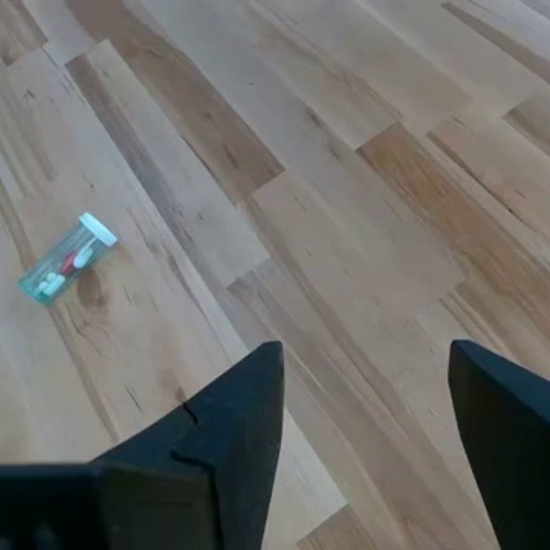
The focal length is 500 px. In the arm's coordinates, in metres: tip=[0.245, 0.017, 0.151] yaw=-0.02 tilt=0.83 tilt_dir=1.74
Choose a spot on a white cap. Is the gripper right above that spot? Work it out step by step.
White cap: at (89, 220)
Going straight down, the gripper lands at: (412, 447)
Gap right in the image ~ -0.198 m
Gap up in the image ~ 0.139 m
Image right, in the arm's axes = (cos(yaw), sin(yaw)) = (cos(-0.02), sin(-0.02)) = (1.000, -0.020)
Image up, in the arm's axes = (-sin(yaw), cos(yaw)) = (0.020, 1.000)
Move = gap right * image right + gap up * image up = -0.198 * (1.000, -0.020) + 0.139 * (0.020, 1.000) = (-0.195, 0.143) m
Goal = tip + move = (0.245, 0.017) + (-0.195, 0.143) = (0.050, 0.160) m
Distance to move = sqrt((-0.195)**2 + 0.143**2) = 0.242 m
Lined up (within 0.02 m)? 0.242 >= 0.02, so no
